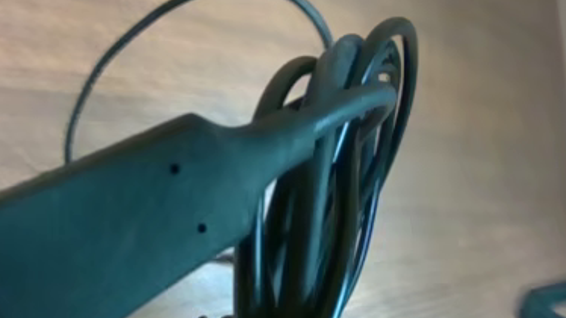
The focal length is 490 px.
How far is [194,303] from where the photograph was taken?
0.955ft

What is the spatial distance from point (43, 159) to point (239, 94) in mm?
139

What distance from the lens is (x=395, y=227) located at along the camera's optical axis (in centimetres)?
44.6

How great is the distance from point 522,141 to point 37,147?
63.4 centimetres

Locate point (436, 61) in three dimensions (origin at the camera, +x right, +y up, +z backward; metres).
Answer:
(0.164, 0.105, -0.535)

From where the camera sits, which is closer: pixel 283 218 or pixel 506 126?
pixel 283 218

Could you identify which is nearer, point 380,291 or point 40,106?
point 40,106

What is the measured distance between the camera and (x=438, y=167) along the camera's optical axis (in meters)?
0.51

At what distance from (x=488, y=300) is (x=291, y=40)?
1.261 ft

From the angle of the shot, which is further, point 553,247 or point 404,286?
point 553,247

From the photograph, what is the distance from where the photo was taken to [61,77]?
0.25 metres

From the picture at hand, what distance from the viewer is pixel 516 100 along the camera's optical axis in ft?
2.23

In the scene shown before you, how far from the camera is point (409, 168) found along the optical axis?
1.553 feet

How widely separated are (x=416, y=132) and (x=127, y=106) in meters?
0.31

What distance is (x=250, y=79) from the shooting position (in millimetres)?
344

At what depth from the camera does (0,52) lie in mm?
232

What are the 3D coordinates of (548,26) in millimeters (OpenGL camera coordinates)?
(430, 215, -812)

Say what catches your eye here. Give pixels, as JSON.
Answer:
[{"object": "cords", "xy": [301, 259]}]
